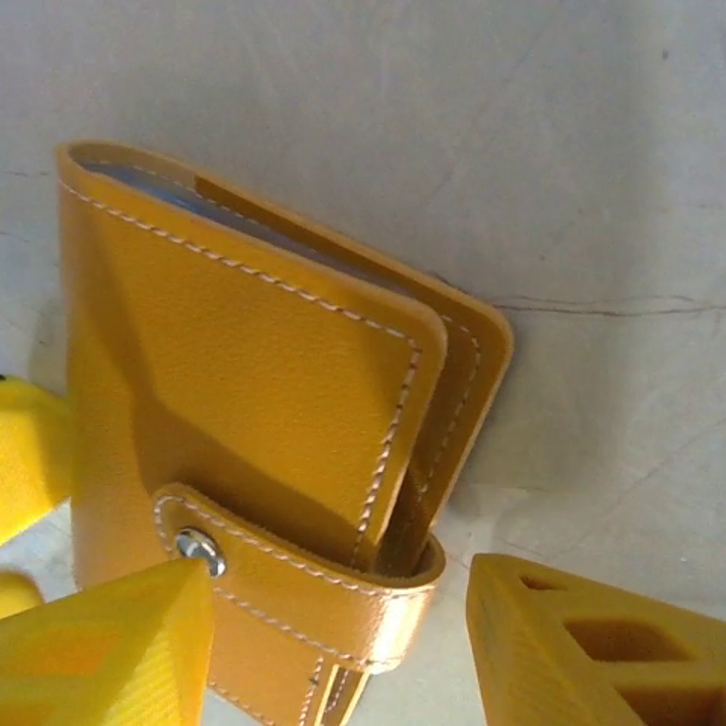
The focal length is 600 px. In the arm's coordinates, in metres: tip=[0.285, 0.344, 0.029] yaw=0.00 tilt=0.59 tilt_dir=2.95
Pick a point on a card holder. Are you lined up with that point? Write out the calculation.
Card holder: at (283, 389)
Spot straight below the gripper: (338, 589)
Offset right in the image ≈ -0.005 m
Offset up in the image ≈ 0.034 m
Image right, in the arm's axes = (cos(yaw), sin(yaw)) = (cos(0.00), sin(0.00)) = (1.000, 0.000)
Image up, in the arm's axes = (-sin(yaw), cos(yaw)) = (0.000, 1.000)
Move = offset right · image right + offset up · image up = -0.005 · (1.000, 0.000) + 0.034 · (0.000, 1.000) = (-0.005, 0.034) m
Goal = tip + move = (0.285, 0.344) + (-0.005, 0.034) = (0.280, 0.378) m
Distance to move = √((-0.005)² + 0.034²) = 0.034 m
Lined up (within 0.02 m)? 0.034 ≥ 0.02, so no
